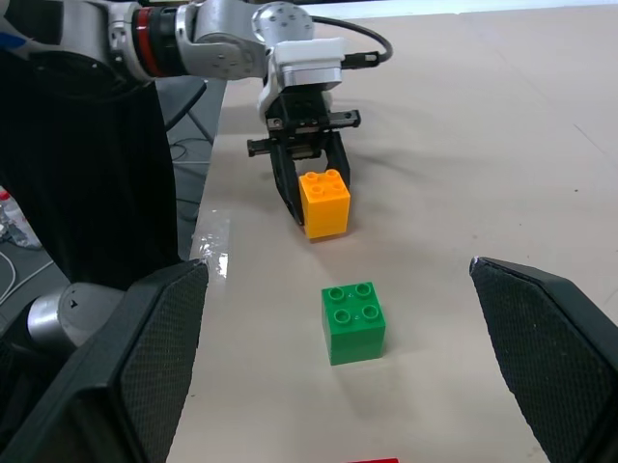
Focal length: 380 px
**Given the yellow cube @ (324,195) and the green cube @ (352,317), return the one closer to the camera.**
The green cube

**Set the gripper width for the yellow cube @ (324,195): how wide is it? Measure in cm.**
3.4 cm

